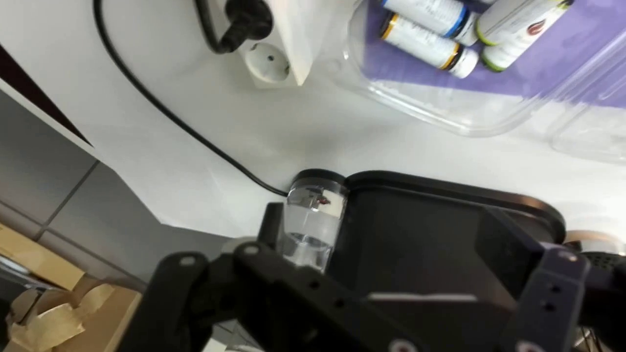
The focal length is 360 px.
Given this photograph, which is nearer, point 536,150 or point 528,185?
point 536,150

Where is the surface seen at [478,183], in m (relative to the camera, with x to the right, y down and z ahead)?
(0.193, 0.007, 0.423)

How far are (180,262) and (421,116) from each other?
1.012ft

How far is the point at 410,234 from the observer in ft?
1.380

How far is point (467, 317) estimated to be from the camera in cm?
9.0

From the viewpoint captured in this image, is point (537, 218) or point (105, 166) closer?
point (537, 218)

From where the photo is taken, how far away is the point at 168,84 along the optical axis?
1.417 ft

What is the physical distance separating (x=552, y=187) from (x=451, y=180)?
0.343 feet

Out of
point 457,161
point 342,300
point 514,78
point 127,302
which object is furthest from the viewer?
point 127,302

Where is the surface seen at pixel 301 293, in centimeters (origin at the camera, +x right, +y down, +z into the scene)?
(-0.3, 2.8, 8.8)

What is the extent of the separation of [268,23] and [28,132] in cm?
113.7

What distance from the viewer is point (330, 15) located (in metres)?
0.302

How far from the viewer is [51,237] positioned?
43.44 inches

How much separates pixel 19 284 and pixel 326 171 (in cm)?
119.2

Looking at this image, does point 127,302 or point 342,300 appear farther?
point 127,302

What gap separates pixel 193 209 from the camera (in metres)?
0.703

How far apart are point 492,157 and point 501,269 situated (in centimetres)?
27.7

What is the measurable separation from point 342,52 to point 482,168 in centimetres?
20.8

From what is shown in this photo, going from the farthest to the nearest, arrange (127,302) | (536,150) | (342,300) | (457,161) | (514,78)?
(127,302), (457,161), (536,150), (514,78), (342,300)

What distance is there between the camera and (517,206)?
41.8cm

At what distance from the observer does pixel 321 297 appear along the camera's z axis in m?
0.087

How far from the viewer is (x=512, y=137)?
1.158ft

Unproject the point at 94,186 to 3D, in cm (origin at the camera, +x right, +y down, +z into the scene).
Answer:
(-73.8, 2.8, 120.5)
